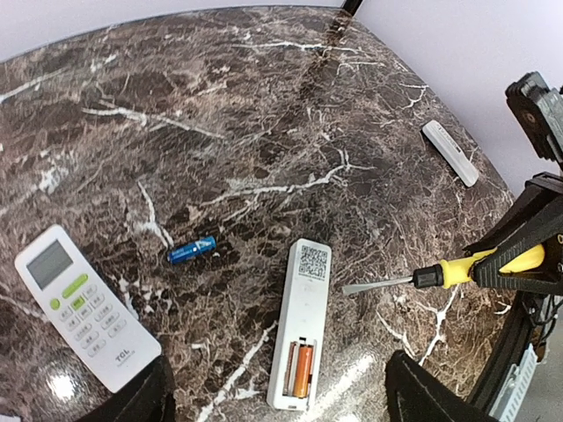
Prompt: Turn the image a quarter turn anticlockwise: which of the remote control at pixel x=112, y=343 or the display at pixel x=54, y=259 is then nearer the left-hand edge?
Response: the display

Prompt: Suppose the image is a map with north at the top. Is the remote control north of the display?
Response: no

